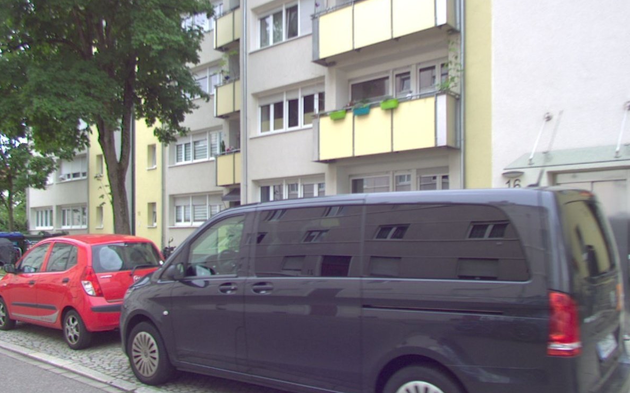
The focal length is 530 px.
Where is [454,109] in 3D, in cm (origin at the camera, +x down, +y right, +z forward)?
(-200, 332, 1298)

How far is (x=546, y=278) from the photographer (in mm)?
3166

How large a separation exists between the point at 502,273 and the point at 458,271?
0.96 ft

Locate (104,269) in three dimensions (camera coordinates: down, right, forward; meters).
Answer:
(0.97, -2.89, 7.12)

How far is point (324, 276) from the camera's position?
404 cm

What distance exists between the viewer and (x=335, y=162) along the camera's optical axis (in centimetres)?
1529

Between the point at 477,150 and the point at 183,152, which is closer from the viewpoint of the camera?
the point at 477,150

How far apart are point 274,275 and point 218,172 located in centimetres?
1755

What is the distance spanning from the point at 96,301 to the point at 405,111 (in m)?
8.69

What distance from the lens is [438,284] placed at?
3.53 metres

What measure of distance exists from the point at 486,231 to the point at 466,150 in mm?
9864

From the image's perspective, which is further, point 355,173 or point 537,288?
point 355,173

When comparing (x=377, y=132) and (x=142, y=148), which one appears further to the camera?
(x=142, y=148)

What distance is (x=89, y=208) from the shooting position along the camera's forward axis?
2897 centimetres

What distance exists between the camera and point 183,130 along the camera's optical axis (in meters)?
19.9

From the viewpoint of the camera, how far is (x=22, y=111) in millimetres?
14843

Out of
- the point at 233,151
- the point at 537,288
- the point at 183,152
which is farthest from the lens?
the point at 183,152

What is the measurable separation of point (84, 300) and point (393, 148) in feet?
27.7

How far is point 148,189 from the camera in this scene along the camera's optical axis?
83.6ft

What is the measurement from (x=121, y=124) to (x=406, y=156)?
365 inches

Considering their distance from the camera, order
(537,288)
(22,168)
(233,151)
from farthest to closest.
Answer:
(22,168) > (233,151) > (537,288)

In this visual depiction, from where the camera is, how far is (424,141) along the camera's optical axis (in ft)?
41.7

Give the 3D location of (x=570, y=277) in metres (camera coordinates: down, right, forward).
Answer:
(0.46, 1.47, 3.13)
